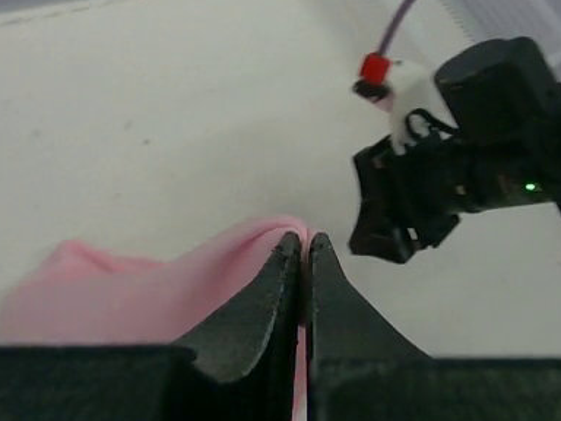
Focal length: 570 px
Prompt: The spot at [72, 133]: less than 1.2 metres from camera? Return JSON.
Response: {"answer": true}

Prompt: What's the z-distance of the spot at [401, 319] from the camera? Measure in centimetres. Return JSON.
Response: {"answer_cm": 61.9}

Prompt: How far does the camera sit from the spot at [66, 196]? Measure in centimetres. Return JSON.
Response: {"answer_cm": 57.8}

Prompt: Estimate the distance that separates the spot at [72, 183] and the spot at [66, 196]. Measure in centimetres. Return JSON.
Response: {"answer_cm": 1.6}

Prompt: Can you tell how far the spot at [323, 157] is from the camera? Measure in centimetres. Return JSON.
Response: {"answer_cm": 68.1}

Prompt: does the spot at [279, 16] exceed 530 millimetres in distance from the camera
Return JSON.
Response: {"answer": true}

